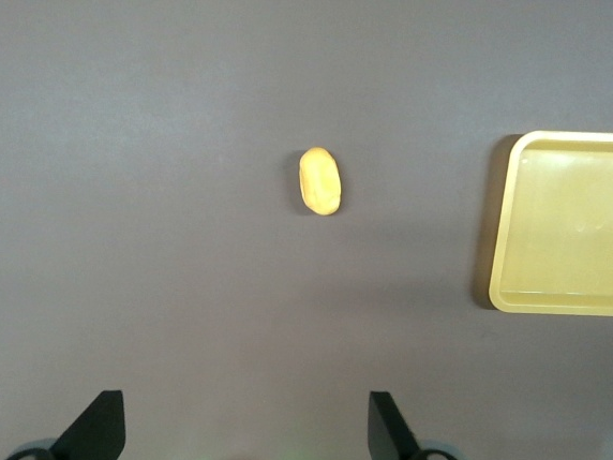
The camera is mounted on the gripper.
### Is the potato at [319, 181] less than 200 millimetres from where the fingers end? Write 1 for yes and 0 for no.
0

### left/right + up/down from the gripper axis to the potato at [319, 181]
right: 71 millimetres, up: 133 millimetres

